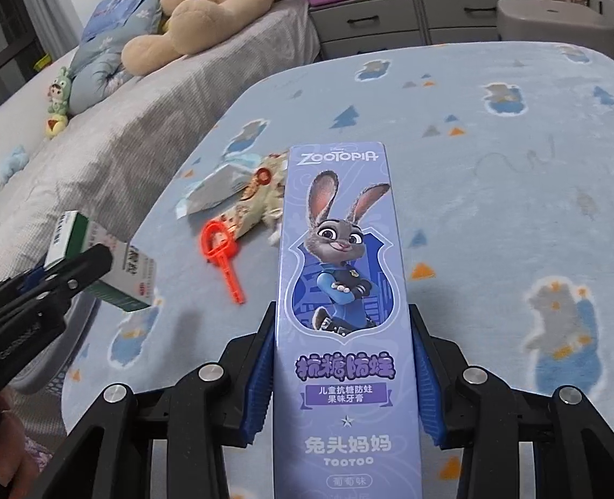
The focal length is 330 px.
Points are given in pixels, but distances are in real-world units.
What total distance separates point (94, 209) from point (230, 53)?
606 mm

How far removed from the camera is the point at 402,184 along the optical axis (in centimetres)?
27.9

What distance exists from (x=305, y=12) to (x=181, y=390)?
1.443m

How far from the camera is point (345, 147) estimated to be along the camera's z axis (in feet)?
0.459

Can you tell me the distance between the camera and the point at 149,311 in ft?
0.956

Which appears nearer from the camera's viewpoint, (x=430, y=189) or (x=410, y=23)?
(x=430, y=189)

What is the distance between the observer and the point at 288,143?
1.291 feet

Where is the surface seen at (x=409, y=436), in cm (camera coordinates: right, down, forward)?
(2.8, 5.5, 8.1)

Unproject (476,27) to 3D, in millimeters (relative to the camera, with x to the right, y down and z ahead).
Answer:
(617, -835, 913)

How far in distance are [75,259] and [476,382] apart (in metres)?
0.200

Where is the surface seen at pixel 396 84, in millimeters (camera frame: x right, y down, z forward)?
(122, -232, 411)

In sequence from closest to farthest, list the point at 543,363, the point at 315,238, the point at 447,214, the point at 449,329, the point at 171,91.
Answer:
the point at 315,238, the point at 543,363, the point at 449,329, the point at 447,214, the point at 171,91

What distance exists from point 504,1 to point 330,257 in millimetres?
909

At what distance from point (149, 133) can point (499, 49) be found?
0.745 meters

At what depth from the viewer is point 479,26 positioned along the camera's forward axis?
2.973ft

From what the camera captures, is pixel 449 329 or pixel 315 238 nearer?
pixel 315 238

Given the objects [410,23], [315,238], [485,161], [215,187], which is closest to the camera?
[315,238]

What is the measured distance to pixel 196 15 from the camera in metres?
0.760

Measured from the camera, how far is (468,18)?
89.8cm

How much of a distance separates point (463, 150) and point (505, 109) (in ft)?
0.328

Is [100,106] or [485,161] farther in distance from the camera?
[100,106]

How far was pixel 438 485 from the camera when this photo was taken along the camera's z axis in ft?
0.431

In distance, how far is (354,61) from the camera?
1.712 feet
